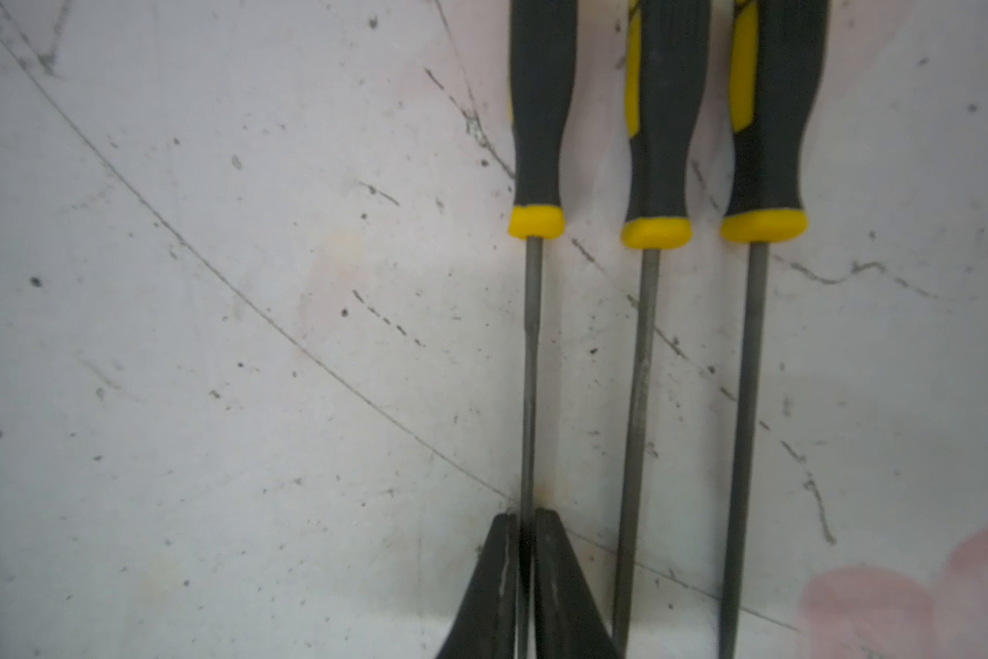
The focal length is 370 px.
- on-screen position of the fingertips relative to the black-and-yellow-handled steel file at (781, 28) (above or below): below
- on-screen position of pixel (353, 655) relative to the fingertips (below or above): below
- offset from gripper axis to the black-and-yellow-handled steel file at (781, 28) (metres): right 0.05, then up 0.10
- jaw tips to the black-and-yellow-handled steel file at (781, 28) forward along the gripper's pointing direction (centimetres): 3
